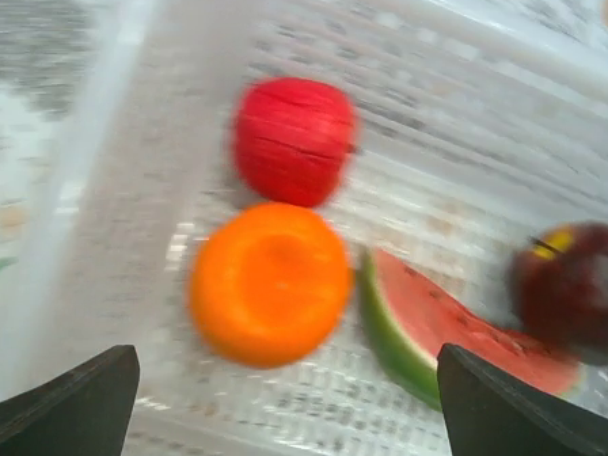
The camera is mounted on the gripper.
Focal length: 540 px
Question: Going to the dark apple and then back again, does the gripper move leftward first, in the camera's view?
Answer: no

Question: Gripper's leading side when heading for the dark apple, camera view: right or left?
Answer: right

